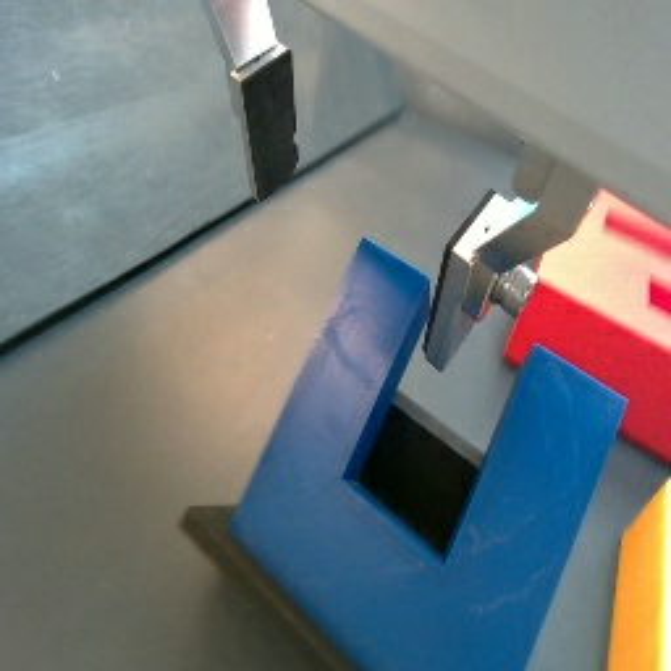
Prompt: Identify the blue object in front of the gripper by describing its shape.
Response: It is a blue U-shaped block with two prongs.

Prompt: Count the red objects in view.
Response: There is one red object in view.

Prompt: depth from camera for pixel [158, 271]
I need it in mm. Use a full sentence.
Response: Along the camera's viewing axis, pixel [158, 271] is 286 mm out.

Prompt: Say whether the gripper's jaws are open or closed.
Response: The gripper's jaws are open.

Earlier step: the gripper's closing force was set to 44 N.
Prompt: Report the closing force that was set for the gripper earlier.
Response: The gripper's closing force was set to 44 N.

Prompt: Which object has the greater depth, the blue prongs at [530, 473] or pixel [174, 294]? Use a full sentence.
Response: Of the blue prongs at [530, 473] and pixel [174, 294], the one sitting further away is pixel [174, 294].

